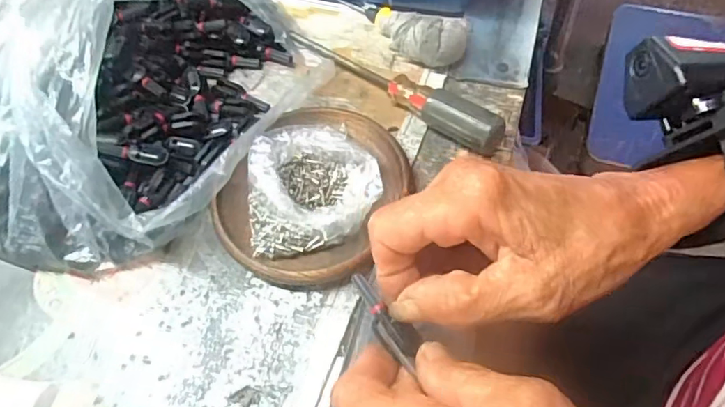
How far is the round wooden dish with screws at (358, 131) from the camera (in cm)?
31.1
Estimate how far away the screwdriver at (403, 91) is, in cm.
35.5
